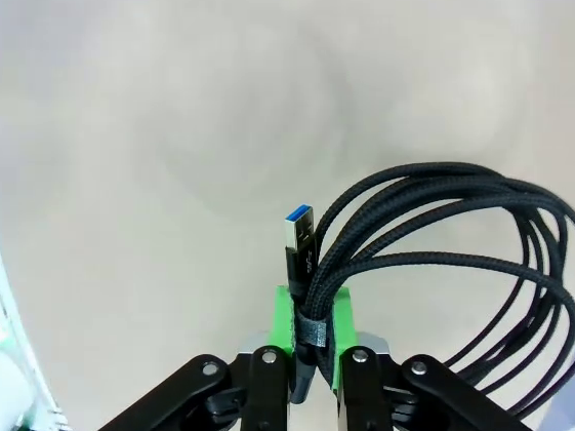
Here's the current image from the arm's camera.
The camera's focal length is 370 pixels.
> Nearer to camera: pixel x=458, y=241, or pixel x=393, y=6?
pixel x=393, y=6
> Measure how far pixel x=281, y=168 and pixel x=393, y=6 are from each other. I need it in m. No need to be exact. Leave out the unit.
0.14
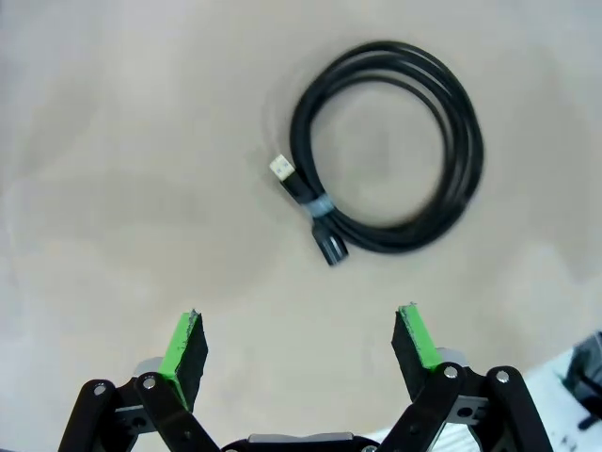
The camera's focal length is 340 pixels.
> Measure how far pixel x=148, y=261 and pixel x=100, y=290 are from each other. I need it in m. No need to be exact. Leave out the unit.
0.05
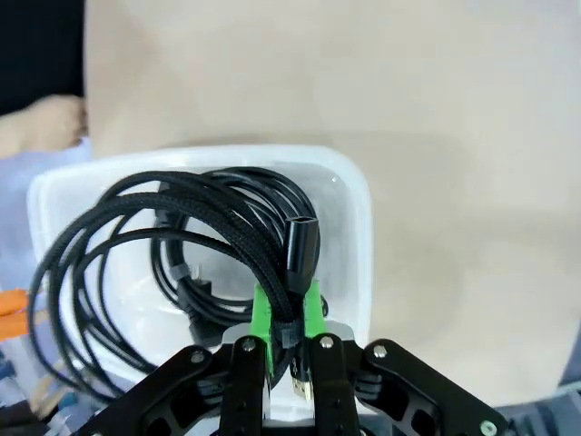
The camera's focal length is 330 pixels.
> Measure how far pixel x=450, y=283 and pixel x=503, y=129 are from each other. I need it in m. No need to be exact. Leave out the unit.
0.16
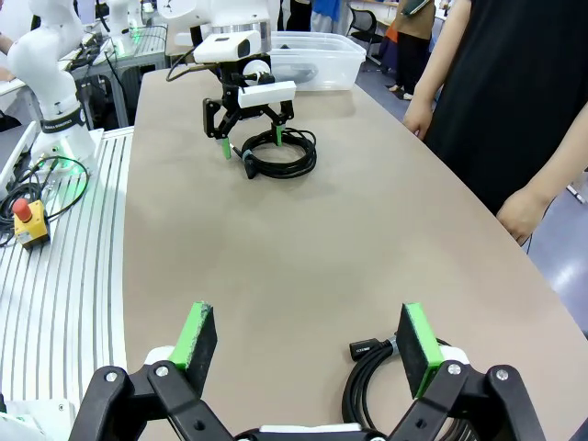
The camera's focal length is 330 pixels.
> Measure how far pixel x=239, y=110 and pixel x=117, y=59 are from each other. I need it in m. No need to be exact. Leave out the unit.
1.51
